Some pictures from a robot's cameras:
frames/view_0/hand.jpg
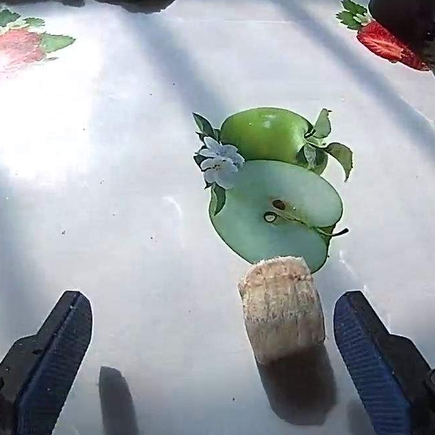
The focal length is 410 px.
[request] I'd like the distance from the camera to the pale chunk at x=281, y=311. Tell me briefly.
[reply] Approximately 0.119 meters.
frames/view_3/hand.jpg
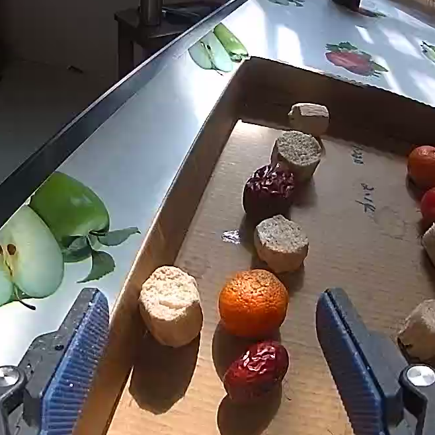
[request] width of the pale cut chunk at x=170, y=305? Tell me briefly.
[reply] Roughly 0.025 meters.
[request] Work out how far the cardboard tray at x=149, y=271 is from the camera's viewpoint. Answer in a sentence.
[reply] It's roughly 0.178 meters from the lens.
